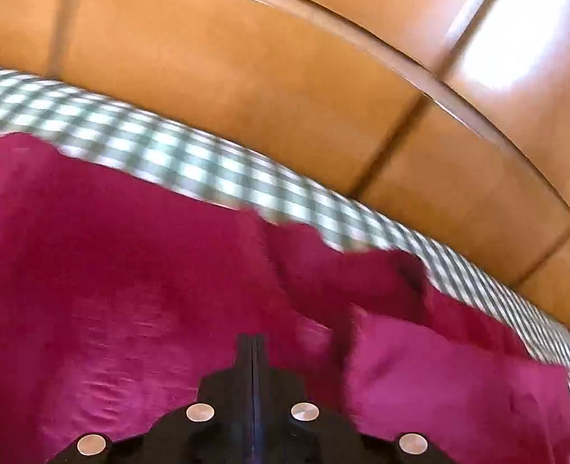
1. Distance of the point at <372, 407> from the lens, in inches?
6.1 in.
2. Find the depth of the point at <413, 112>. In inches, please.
Roughly 13.6 in from the viewpoint.
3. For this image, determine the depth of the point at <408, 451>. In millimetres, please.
Close to 60 mm.
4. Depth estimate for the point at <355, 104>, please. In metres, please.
Roughly 0.343 m.
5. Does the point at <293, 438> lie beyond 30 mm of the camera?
Yep.
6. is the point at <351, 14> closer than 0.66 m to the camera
Yep.
